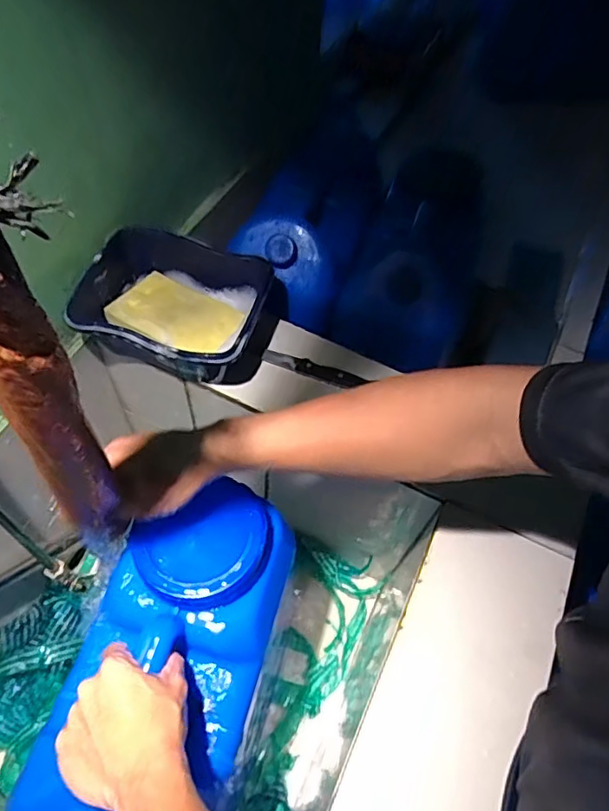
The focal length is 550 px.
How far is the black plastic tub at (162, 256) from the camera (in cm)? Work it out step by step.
Edges: (87, 269), (271, 340)
True size: about 23.3 cm
Size in pixels = sqrt((271 - 87)^2 + (340 - 269)^2) = 197 px
Depth = focal length * true size / size in pixels = 550 * 23.3 / 197 = 65.1 cm
